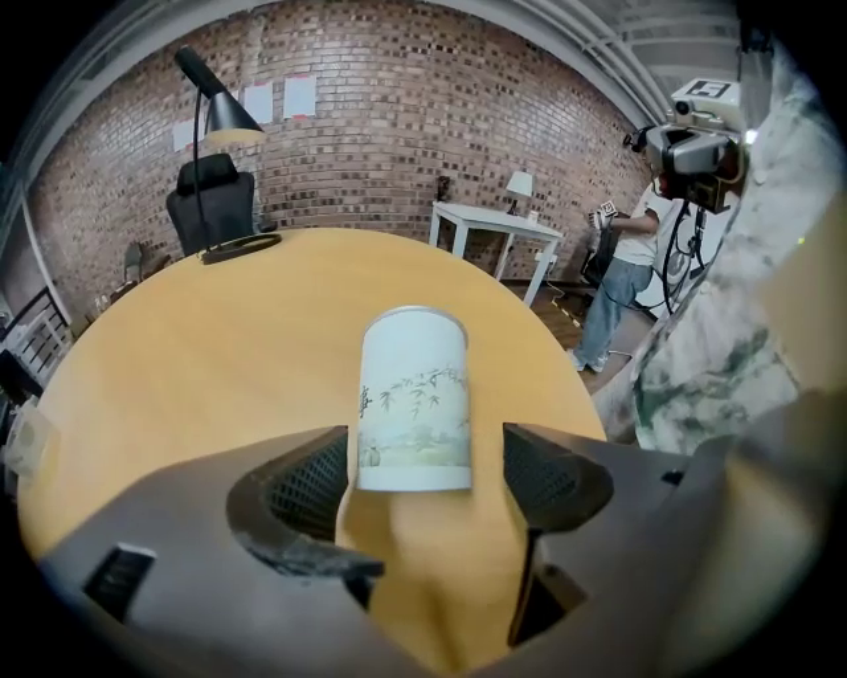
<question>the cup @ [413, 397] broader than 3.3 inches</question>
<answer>nope</answer>
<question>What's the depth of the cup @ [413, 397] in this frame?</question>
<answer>About 3.5 inches.</answer>
